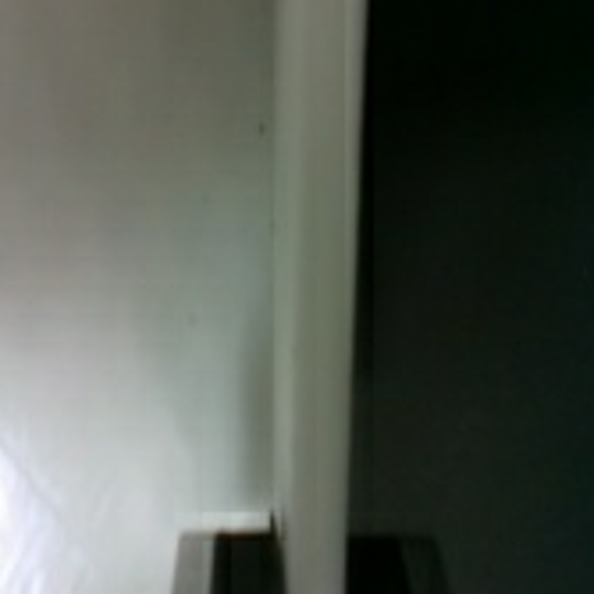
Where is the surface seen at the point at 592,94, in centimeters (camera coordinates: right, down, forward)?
(5.1, -2.0, 10.0)

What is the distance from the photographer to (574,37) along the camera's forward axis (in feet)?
0.320

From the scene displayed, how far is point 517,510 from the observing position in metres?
0.117

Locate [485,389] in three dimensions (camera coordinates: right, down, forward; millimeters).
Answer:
(35, 10, 108)

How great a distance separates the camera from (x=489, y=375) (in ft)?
0.355

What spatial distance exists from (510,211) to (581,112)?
1.5 centimetres

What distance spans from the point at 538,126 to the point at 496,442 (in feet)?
0.114

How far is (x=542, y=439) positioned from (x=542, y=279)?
19 millimetres

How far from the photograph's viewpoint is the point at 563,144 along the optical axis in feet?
0.332

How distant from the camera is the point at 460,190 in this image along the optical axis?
10.0 centimetres

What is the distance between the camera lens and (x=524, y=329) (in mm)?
108

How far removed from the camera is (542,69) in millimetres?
98

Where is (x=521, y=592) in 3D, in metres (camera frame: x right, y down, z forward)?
(0.047, 0.035, 0.121)

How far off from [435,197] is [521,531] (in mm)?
46

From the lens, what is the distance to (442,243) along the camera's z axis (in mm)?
102

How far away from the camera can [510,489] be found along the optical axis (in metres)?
0.115

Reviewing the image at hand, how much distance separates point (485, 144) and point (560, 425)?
0.038 m
